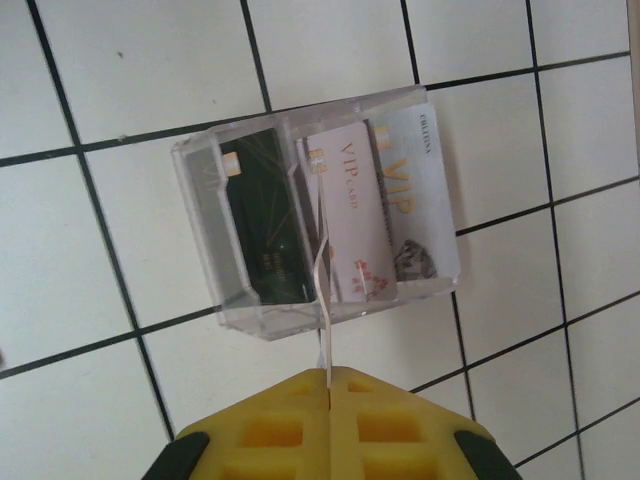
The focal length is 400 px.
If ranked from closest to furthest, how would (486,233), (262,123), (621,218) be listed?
(262,123)
(486,233)
(621,218)

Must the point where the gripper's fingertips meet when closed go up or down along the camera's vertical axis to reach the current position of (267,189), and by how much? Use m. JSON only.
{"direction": "up", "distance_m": 0.060}

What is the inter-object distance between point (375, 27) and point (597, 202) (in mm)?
228

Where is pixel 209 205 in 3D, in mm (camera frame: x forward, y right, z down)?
(201, -56, -20)

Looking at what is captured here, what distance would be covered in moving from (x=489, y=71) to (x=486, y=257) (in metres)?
0.130

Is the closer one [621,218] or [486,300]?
[486,300]

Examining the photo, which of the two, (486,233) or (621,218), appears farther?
(621,218)

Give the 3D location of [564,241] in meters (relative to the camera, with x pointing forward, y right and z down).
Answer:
(0.308, 0.193, -0.002)

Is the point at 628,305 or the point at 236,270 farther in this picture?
the point at 628,305

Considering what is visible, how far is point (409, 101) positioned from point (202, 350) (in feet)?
0.572

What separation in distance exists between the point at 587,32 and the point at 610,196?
5.06 inches

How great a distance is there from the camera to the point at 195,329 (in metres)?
0.223

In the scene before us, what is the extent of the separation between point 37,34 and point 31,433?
0.198m

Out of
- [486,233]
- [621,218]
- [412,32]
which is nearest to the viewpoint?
[412,32]

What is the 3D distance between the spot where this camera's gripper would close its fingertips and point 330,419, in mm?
27

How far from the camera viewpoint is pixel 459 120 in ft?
0.873

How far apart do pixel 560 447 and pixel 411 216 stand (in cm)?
27.4

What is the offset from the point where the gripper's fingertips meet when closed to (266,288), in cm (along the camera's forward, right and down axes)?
(11.1, -2.9, -1.2)

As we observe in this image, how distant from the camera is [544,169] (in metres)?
0.295

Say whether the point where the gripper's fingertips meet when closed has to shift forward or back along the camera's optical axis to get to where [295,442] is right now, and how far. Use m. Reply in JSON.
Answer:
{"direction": "back", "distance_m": 0.023}

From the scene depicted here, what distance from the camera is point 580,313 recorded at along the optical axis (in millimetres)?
322

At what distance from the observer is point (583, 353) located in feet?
1.075

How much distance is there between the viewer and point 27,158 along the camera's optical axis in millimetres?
189

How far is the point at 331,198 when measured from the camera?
19.4 cm

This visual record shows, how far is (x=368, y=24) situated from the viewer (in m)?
0.238

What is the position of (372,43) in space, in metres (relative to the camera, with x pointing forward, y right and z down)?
(0.241, 0.032, -0.123)

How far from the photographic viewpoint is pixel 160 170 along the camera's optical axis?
20.9 cm
